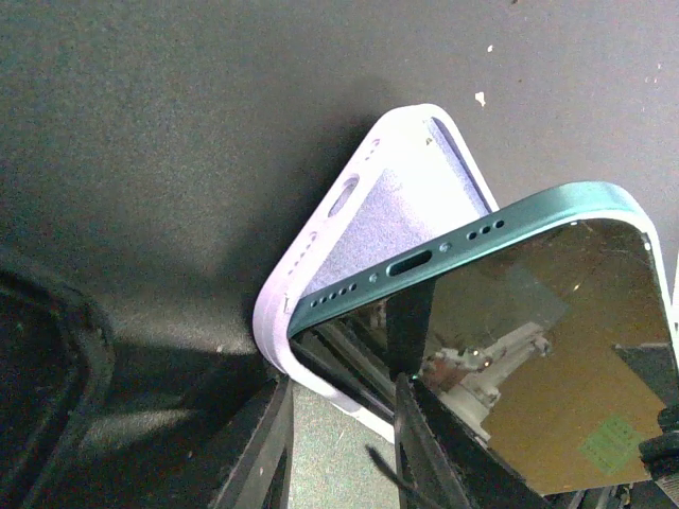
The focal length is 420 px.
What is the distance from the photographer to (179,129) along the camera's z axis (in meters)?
0.074

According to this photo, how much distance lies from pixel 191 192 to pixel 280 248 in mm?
23

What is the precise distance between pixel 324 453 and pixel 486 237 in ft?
0.236

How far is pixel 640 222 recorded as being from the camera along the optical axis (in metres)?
0.067

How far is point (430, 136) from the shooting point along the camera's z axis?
0.119 meters

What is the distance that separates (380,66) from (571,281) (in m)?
0.071

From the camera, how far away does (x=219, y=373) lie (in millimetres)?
85

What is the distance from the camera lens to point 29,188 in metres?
0.060

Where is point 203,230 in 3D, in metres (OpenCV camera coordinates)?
(-0.026, -0.005, 0.080)

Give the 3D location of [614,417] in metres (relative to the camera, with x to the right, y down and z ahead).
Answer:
(0.075, 0.043, 0.112)

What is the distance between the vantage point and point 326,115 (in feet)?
0.319

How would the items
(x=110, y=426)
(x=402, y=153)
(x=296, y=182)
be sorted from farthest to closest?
(x=402, y=153) > (x=296, y=182) > (x=110, y=426)

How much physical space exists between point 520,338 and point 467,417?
3.3 cm

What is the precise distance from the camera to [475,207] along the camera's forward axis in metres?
0.140

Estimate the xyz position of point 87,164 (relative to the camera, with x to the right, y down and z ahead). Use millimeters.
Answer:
(-40, -15, 65)

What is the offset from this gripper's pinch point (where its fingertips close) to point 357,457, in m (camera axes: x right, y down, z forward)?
(0.004, 0.024, 0.024)

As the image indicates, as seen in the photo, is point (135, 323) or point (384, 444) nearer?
point (135, 323)

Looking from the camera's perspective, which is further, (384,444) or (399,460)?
(384,444)

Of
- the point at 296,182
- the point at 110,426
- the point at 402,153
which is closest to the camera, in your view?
the point at 110,426

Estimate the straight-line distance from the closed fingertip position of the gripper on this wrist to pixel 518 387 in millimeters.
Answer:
44

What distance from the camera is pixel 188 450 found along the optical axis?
0.270ft

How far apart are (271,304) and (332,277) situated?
0.071ft

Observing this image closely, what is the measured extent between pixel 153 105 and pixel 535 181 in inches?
6.45

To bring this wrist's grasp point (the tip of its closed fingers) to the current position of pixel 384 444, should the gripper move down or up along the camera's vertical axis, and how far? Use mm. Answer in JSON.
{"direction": "down", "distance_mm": 24}

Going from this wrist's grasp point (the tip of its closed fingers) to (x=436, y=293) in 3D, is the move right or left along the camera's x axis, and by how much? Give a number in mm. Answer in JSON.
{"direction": "right", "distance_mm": 18}

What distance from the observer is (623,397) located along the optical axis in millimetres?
105

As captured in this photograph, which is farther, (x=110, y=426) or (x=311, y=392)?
(x=311, y=392)
